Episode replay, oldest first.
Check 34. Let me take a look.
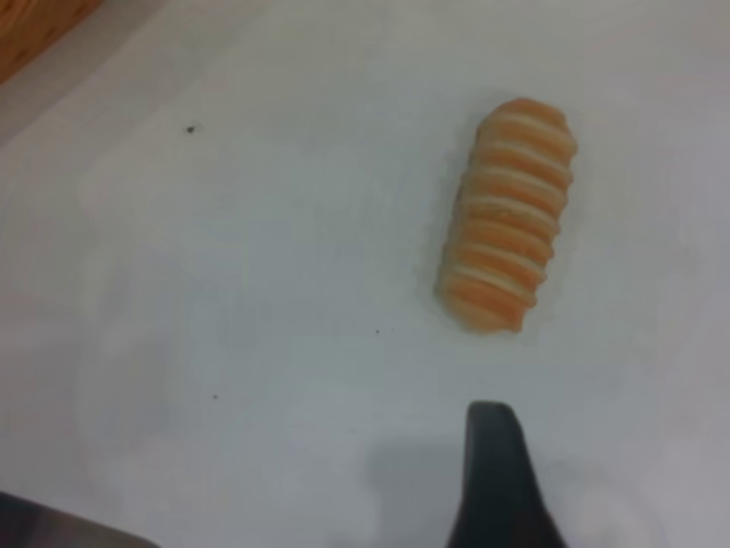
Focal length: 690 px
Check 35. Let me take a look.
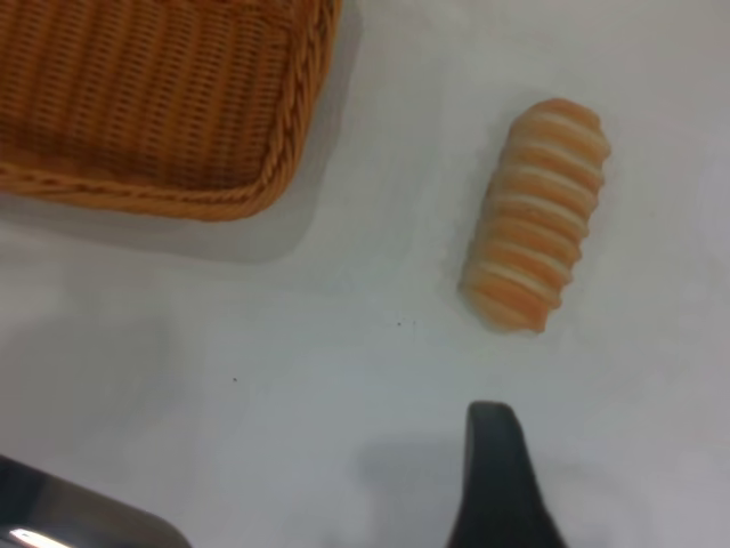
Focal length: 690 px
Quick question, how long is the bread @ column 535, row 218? 6 inches.
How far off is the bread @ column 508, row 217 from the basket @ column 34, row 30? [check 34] 12 inches.
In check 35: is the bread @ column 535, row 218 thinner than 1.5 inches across No.
